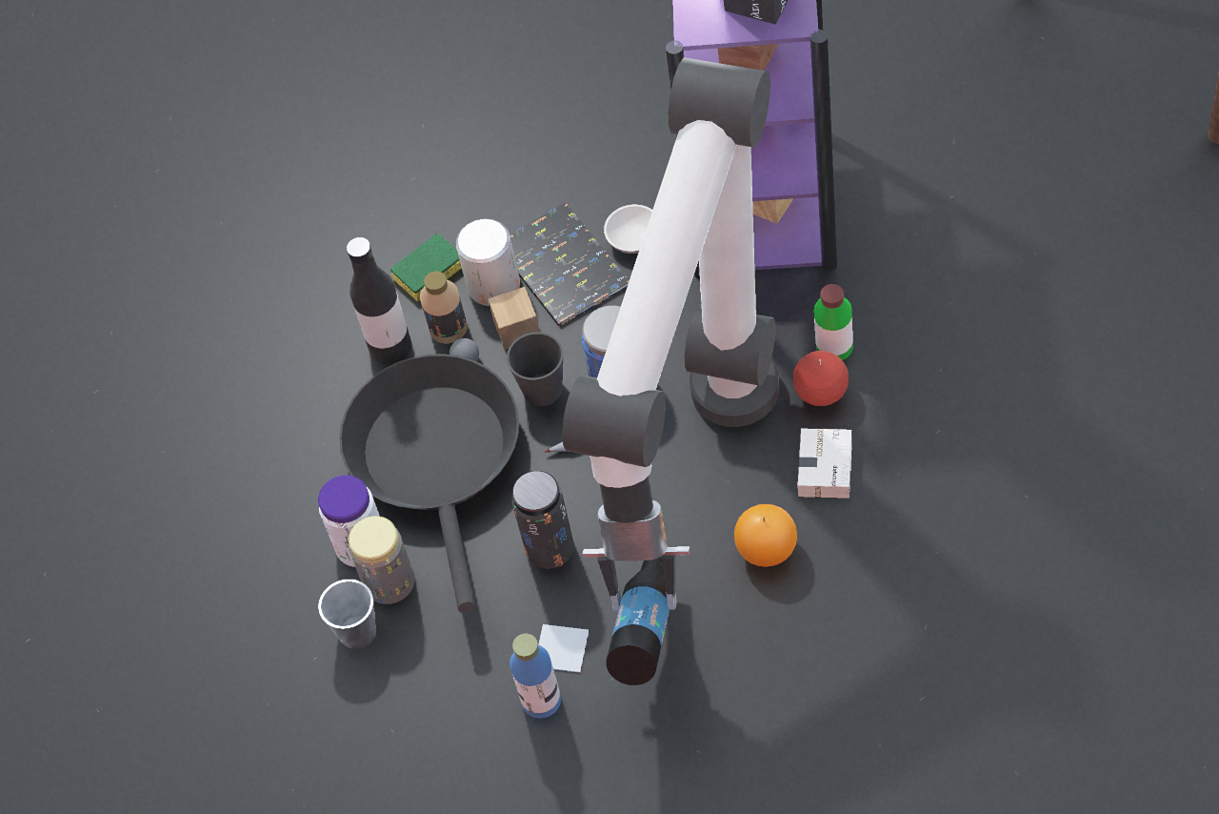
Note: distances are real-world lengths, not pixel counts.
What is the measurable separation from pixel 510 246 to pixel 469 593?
517 mm

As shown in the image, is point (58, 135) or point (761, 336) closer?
point (761, 336)

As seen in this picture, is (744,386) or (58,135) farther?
(58,135)

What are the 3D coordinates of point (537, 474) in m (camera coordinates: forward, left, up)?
(3.008, 0.090, -0.084)

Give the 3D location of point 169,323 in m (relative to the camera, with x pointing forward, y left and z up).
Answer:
(3.380, 0.615, 0.117)

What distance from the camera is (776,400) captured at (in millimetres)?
3201

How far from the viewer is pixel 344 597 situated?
10.042 feet

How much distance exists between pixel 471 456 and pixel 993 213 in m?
0.797

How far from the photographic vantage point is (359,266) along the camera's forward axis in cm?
313.8

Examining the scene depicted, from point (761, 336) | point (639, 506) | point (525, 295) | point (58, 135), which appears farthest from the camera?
point (58, 135)

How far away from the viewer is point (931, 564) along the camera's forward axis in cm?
305.3

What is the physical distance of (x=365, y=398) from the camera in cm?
323.7

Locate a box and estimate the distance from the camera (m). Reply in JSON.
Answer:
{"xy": [825, 463], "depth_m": 3.114}

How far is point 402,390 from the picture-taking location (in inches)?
128.52

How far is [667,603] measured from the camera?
2926 millimetres

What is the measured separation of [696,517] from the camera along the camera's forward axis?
312.5 cm

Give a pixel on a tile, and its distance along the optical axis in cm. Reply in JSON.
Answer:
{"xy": [565, 646], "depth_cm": 304.1}

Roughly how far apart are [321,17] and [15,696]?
45.75 inches

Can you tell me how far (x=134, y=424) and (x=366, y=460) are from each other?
335mm
